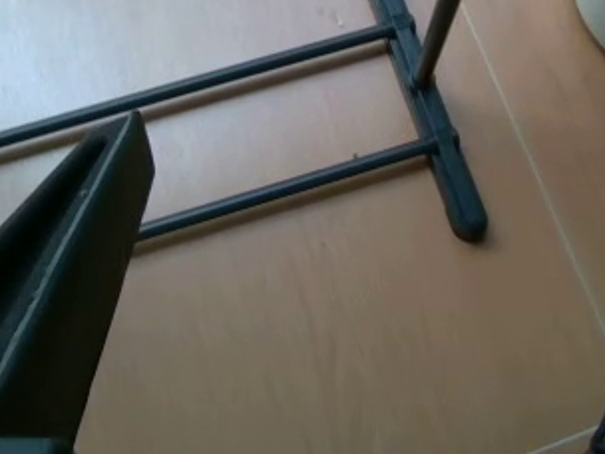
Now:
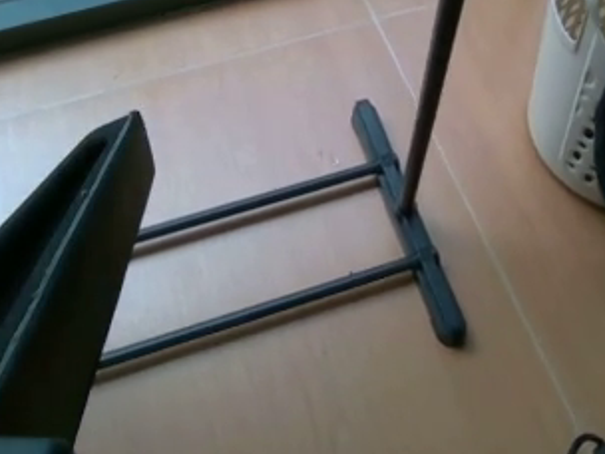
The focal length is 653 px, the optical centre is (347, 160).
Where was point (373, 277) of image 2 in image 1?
[381, 162]
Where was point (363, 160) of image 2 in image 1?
[372, 21]
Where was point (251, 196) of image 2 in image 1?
[233, 59]
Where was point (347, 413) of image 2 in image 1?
[342, 315]
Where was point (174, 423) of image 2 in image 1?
[139, 322]
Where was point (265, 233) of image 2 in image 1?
[250, 104]
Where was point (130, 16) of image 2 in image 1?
out of view
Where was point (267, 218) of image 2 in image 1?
[252, 86]
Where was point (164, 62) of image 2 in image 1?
out of view
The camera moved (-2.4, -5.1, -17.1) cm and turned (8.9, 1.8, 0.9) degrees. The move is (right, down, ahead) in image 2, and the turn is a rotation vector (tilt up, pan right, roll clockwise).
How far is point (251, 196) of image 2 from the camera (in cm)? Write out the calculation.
In image 1: (233, 59)
Lens distortion: small
With the camera's turn undone = (233, 59) rotated by (-8.9, -1.8, -0.9) degrees = (212, 163)
Shift in x = 212 - 251 = -39 px
Pixels from centre = 212 - 347 = -135 px
Depth = (focal length · move right - pixels from centre · move ahead) / shift = (653 · (-2.4) - (-135) · (-17.1)) / (-39) = (-1567.2 - 2308.5) / (-39) = -3875.7 / (-39) = 99.4 cm
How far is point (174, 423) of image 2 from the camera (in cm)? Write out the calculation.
In image 1: (139, 322)
Lens distortion: small
With the camera's turn undone = (139, 322) rotated by (-8.9, -1.8, -0.9) degrees = (108, 441)
Shift in x = 108 - 174 = -66 px
Pixels from centre = 108 - 347 = -239 px
Depth = (focal length · move right - pixels from centre · move ahead) / shift = (653 · (-2.4) - (-239) · (-17.1)) / (-66) = (-1567.2 - 4086.9) / (-66) = -5654.1 / (-66) = 85.7 cm
